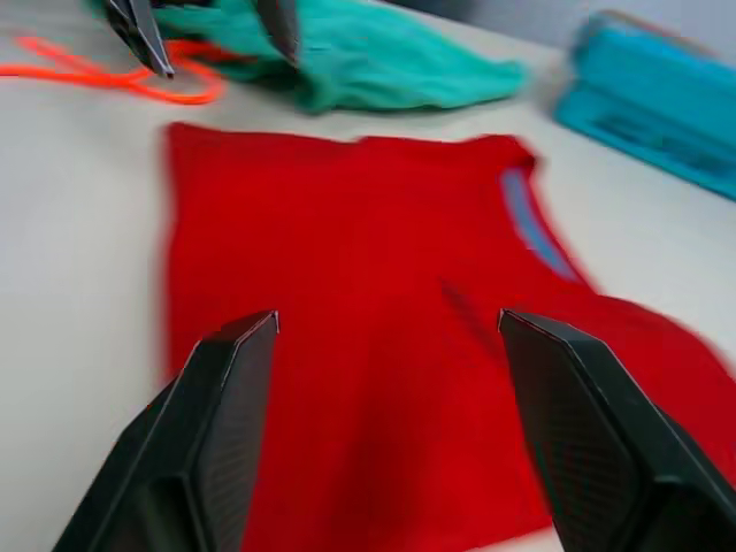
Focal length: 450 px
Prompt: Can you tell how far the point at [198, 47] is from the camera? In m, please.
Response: Roughly 0.329 m from the viewpoint.

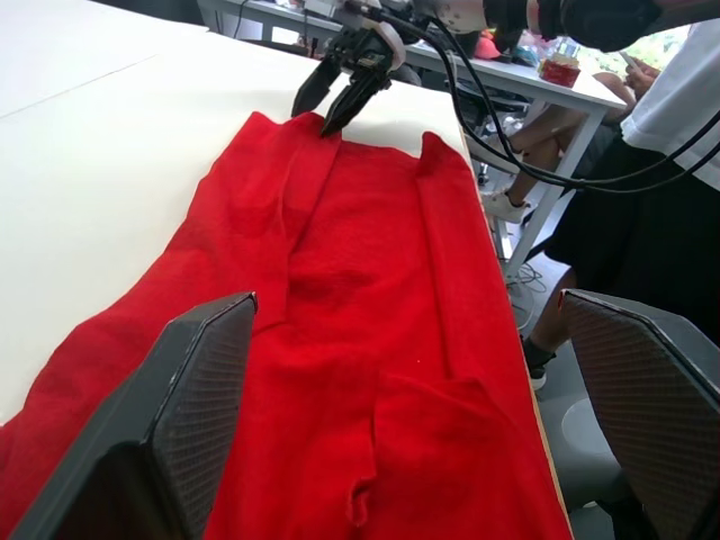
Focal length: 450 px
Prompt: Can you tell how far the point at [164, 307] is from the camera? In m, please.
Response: Roughly 0.209 m from the viewpoint.

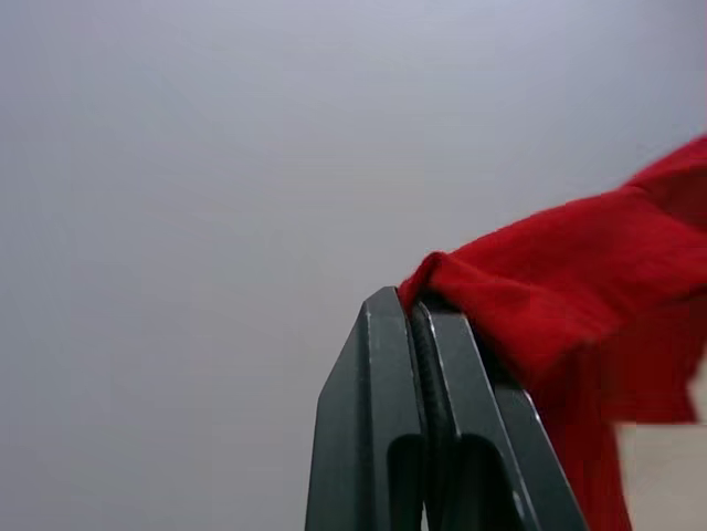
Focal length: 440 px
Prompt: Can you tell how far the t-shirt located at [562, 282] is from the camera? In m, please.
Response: Roughly 0.091 m from the viewpoint.

